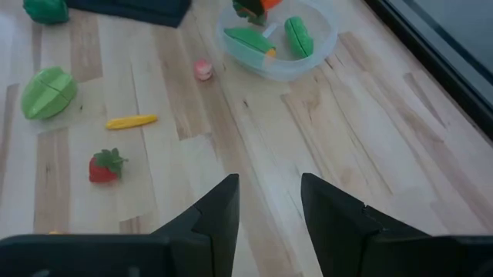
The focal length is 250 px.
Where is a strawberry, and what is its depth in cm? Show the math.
Location: (106, 161)
Endpoints: (108, 150), (108, 181)
Apparent size = 181 - 150 = 31 px
True size ≈ 3.8 cm
Depth = focal length · true size / apparent size = 250 · 3.8 / 31 = 30.6 cm
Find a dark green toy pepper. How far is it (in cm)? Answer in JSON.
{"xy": [43, 14], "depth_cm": 40.4}
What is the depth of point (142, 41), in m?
0.418
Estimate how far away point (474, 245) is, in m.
0.034
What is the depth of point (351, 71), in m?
0.398
